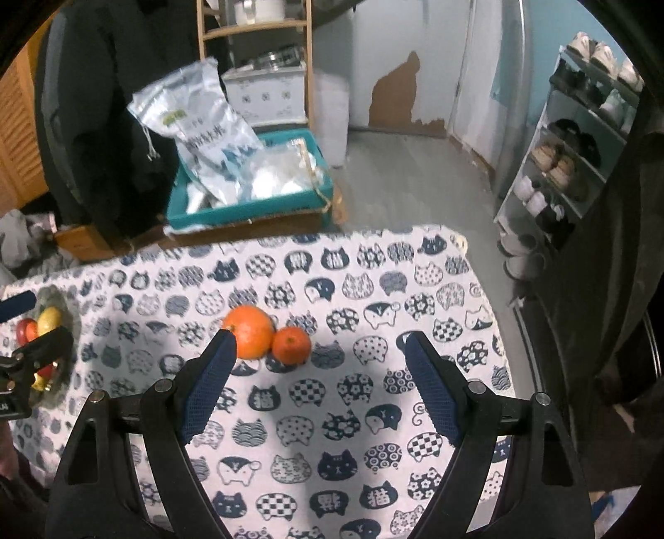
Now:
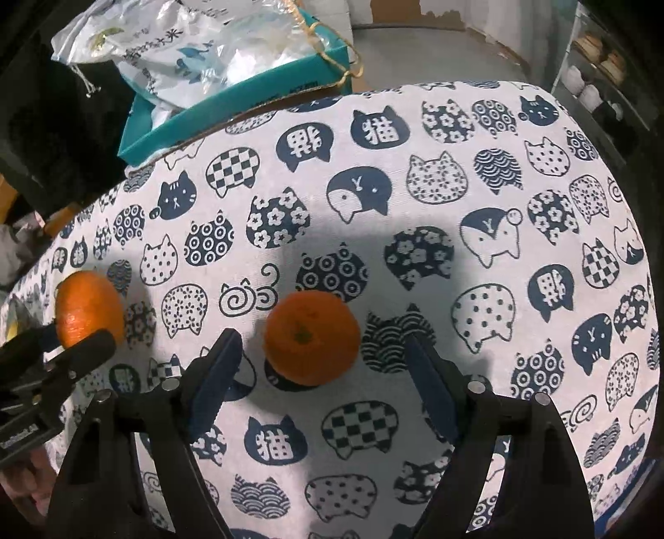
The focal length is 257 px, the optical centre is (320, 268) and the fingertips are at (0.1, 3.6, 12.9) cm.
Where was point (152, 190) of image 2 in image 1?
[210, 262]
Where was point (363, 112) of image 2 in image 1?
[328, 249]
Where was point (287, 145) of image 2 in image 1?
[289, 260]
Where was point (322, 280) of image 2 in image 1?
[297, 326]
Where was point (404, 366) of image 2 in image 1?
[329, 366]
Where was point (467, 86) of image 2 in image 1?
[389, 233]
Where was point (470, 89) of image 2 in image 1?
[390, 235]
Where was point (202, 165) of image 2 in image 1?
[244, 258]
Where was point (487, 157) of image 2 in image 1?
[388, 276]
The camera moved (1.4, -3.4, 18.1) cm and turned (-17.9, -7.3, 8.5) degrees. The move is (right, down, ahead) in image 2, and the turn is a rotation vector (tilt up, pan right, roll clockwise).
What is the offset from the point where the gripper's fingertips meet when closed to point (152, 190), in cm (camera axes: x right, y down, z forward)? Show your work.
Same point in image 1: (210, 262)
Lens distortion: too large to triangulate
Depth by eye ≈ 17.0 cm
Right of the camera ≈ -13.8 cm
Down from the camera ≈ -6.4 cm
From the fingertips = (right, down, depth) - fingertips = (-13.8, -6.4, 17.0) - (0.1, 3.6, 12.9) = (-13.9, -10.0, 4.1) cm
Is that point where the fingertips would close? no
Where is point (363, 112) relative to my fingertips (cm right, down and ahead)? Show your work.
Same point in image 1: (328, 249)
Lens distortion: too large to triangulate
Depth by eye ≈ 14.7 cm
Right of the camera ≈ 2.9 cm
Down from the camera ≈ -10.4 cm
From the fingertips = (right, down, depth) - fingertips = (2.9, -10.4, 14.7) - (0.1, 3.6, 12.9) = (2.8, -14.0, 1.8) cm
Is that point where the fingertips would close? no
